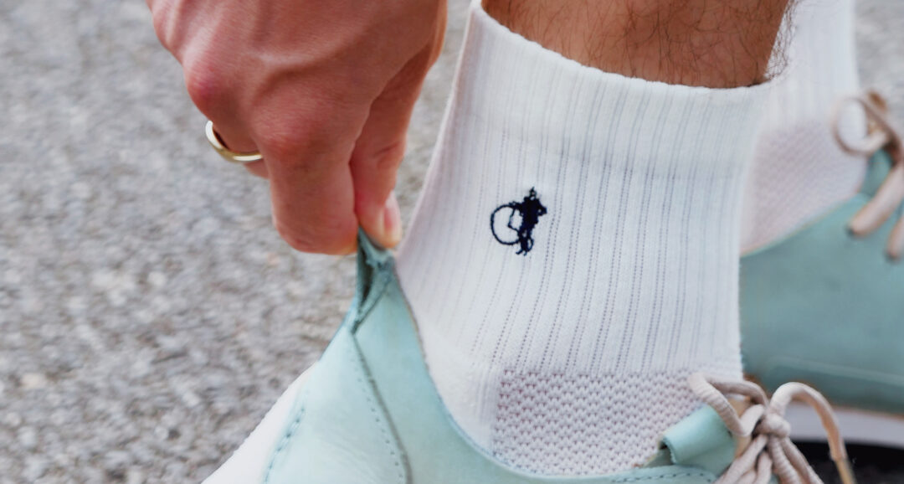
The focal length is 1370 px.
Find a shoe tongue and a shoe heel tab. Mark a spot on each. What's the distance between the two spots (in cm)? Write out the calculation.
Shoe tongue: at (701, 441), depth ≈ 39.3 cm
Shoe heel tab: at (370, 276), depth ≈ 42.2 cm
Offset across the image ≈ 10.7 cm
Depth offset = 42.2 - 39.3 = 2.9 cm
Distance = √(offset across the image² + depth offset²) = √(10.7² + 2.9²) = 11.1 cm
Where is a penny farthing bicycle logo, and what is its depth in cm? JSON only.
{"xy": [517, 222], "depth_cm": 38.7}
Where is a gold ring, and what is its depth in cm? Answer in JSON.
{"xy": [228, 151], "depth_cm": 40.3}
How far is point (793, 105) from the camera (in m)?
0.48
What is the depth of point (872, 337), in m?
0.48
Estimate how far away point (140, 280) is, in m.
0.53
